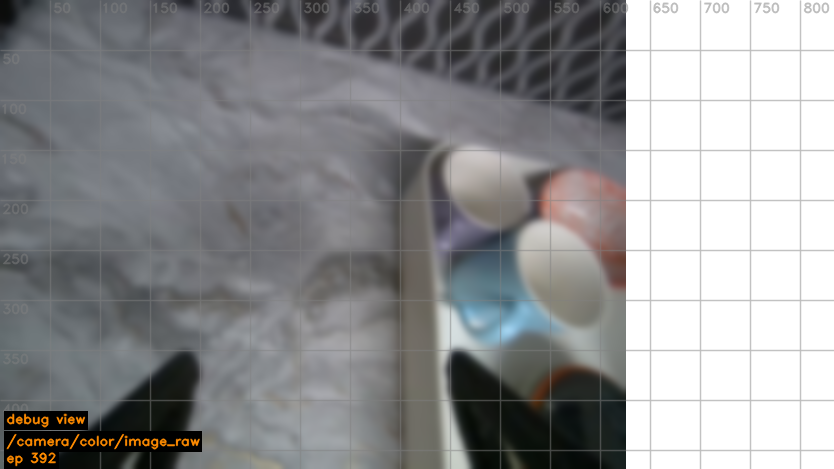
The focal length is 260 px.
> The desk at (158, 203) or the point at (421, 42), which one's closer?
desk at (158, 203)
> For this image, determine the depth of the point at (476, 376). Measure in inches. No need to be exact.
3
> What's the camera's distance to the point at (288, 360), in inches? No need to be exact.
10
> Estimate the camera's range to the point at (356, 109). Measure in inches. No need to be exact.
14
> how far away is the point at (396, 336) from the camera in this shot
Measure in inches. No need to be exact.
11
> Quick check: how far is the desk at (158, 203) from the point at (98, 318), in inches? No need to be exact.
4
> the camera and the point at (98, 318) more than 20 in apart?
no
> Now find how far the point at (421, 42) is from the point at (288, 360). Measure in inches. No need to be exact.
19
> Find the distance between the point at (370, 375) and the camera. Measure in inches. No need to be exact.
10
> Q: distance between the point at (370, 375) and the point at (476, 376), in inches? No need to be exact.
8
